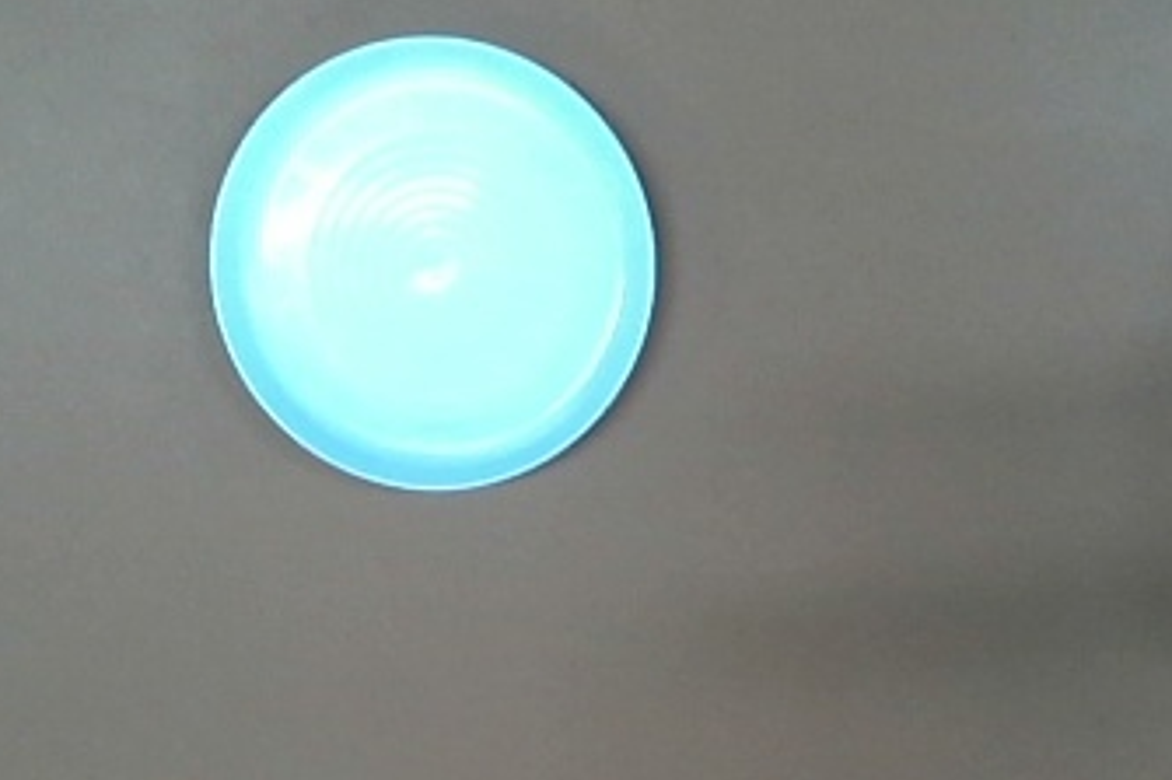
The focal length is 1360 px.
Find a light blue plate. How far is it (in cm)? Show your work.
Location: (432, 232)
Endpoints: (432, 40), (432, 487)
Apparent size = 487 − 40 = 447 px
True size ≈ 18.4 cm
Depth = focal length × true size ÷ apparent size = 1360 × 18.4 ÷ 447 = 56.0 cm
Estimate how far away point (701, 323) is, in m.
0.584
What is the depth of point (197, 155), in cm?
57.4
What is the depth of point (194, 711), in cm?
62.0
